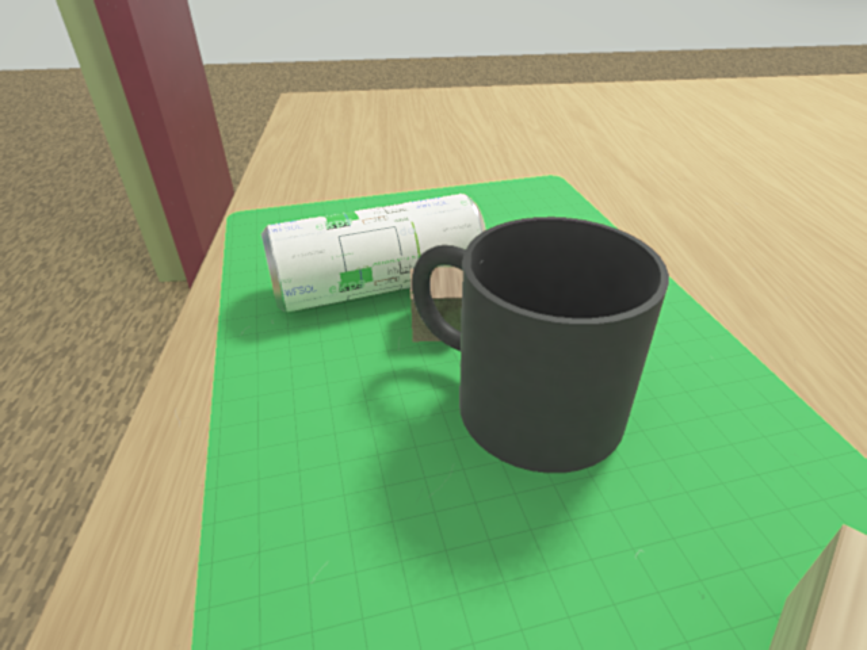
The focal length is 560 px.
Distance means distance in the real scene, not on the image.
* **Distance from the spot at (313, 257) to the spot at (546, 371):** 16 cm
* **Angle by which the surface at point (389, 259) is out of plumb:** 17 degrees
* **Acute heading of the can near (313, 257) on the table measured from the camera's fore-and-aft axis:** 71 degrees
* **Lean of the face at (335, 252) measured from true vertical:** 39 degrees
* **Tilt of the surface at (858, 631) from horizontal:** 0 degrees
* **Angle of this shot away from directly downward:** 52 degrees
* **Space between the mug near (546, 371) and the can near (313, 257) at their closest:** 5 cm
